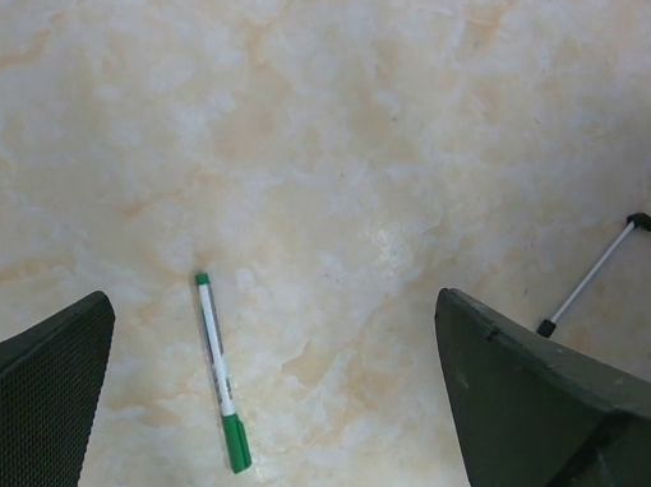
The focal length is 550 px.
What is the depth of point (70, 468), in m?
0.117
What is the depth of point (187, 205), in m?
0.396
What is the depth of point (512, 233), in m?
0.450
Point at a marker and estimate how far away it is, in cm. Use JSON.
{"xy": [230, 420], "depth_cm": 38.9}
